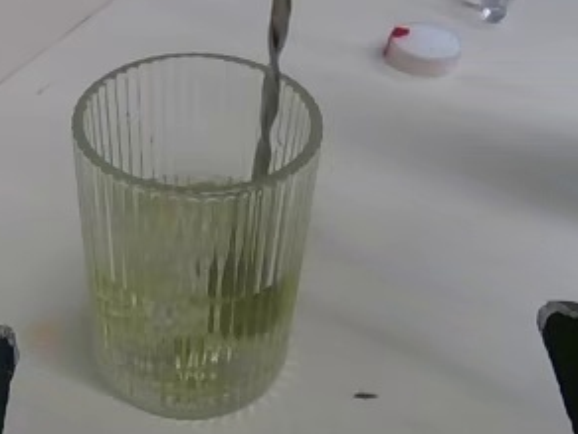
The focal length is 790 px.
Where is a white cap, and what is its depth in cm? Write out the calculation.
Location: (416, 50)
Edge pixels: (385, 50), (460, 50)
Apparent size = 460 − 385 = 75 px
Actual size ≈ 3.9 cm
Depth = focal length × actual size / apparent size = 790 × 3.9 / 75 = 41.1 cm
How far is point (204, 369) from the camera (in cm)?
23.7
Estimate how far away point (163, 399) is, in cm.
24.6
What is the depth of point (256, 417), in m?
0.253
